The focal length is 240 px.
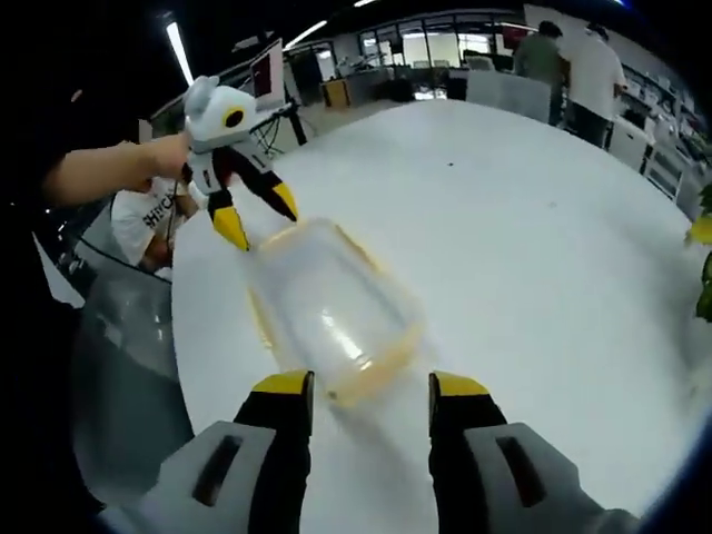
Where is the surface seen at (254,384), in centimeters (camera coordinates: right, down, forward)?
(-12.2, 12.5, 21.9)

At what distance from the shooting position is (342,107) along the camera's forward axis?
431.2 cm

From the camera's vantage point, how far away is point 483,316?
0.215m

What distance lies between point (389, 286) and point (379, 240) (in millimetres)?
76

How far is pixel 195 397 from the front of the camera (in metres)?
0.214

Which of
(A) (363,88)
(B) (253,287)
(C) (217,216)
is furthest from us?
(A) (363,88)

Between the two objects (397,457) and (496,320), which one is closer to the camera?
(397,457)

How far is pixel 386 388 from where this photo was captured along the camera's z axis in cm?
19.3

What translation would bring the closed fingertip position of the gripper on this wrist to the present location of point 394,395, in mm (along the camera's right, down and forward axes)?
(15, 55, 60)

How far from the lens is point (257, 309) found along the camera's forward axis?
28.2cm

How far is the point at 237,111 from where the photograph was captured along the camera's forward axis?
17.4 cm

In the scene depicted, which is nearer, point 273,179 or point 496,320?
point 496,320

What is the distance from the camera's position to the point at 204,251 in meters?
0.412

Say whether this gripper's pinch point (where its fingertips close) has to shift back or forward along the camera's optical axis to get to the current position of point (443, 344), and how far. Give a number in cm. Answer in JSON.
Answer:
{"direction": "forward", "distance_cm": 8.0}

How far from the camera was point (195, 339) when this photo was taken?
0.274 metres

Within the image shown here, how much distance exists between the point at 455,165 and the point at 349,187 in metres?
0.213

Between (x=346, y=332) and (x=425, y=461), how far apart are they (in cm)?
15.1

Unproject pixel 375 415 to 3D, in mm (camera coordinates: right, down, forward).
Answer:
(10, 127, 180)

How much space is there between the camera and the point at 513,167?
1.227ft

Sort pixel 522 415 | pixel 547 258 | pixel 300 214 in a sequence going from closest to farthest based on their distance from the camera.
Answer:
pixel 522 415 → pixel 547 258 → pixel 300 214

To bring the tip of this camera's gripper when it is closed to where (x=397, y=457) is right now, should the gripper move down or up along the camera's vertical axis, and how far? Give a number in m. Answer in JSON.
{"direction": "down", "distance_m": 0.101}

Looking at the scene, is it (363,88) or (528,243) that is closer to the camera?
(528,243)

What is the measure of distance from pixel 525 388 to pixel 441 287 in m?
0.141

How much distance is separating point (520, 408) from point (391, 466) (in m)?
0.123

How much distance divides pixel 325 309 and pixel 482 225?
234mm

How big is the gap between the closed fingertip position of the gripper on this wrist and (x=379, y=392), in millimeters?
85

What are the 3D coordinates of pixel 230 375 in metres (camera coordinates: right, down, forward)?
(-0.160, 0.125, 0.229)
